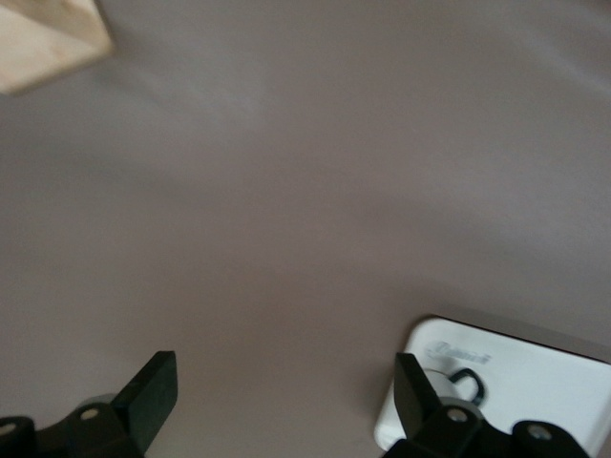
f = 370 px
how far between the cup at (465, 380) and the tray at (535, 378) 9.6 cm
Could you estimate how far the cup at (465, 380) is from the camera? 51.4 cm
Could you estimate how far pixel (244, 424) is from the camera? 54.9 cm
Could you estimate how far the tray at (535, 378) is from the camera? 51.1 cm
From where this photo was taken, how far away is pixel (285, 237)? 48.7 cm
